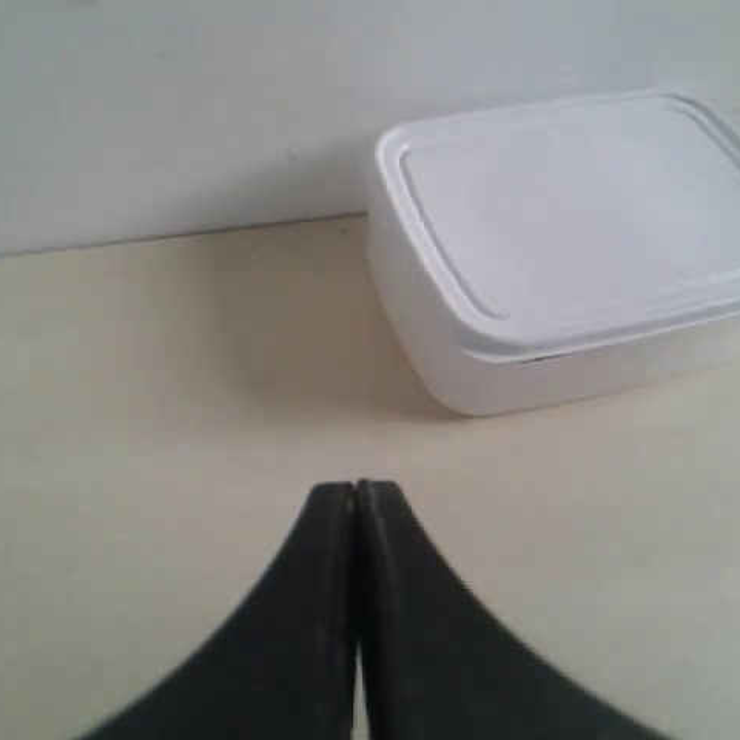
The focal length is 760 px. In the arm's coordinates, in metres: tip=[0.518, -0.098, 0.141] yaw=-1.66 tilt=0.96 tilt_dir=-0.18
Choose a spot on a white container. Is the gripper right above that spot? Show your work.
White container: pixel (577, 247)
Going straight down, the gripper lands at: (281, 710)
Gap right in the picture ≈ 0.109 m
Gap up in the picture ≈ 0.166 m
Picture right, in the arm's axes = (cos(yaw), sin(yaw)) = (cos(-1.66), sin(-1.66)) = (-0.089, -0.996)
Picture up, in the arm's axes = (-sin(yaw), cos(yaw)) = (0.996, -0.089)
Move = gap right * picture right + gap up * picture up = 0.109 * (-0.089, -0.996) + 0.166 * (0.996, -0.089) = (0.156, -0.123) m
Goal = tip + move = (0.518, -0.098) + (0.156, -0.123) = (0.674, -0.221) m
Length of the move = sqrt(0.156^2 + (-0.123)^2) = 0.199 m
Lined up (within 0.02 m)? 0.199 >= 0.02, so no
